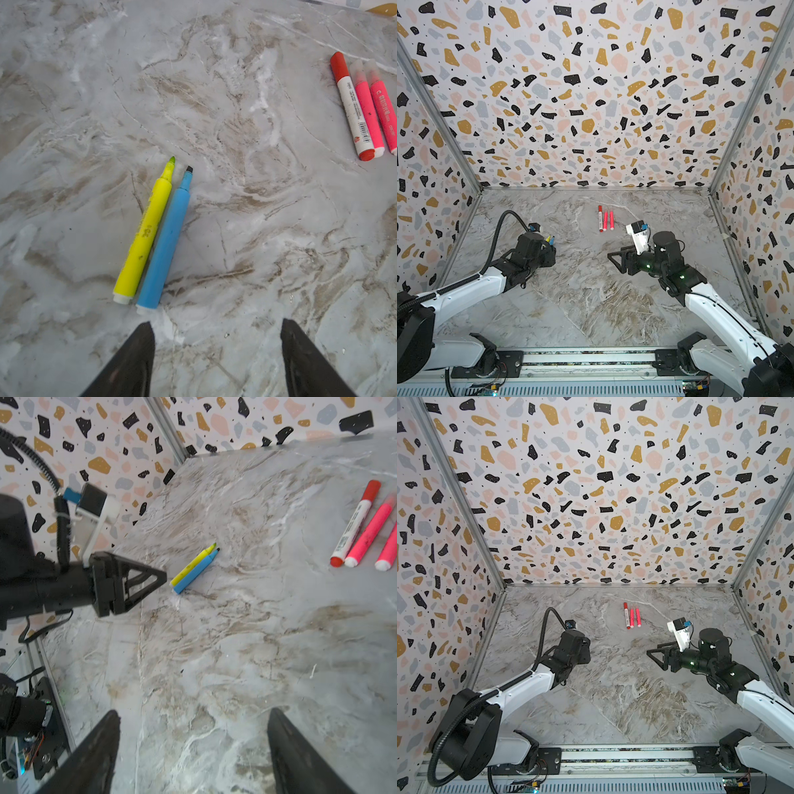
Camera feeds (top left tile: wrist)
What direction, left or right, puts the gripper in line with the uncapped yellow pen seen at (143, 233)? Left.
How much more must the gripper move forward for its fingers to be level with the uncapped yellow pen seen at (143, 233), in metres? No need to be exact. 0.09m.
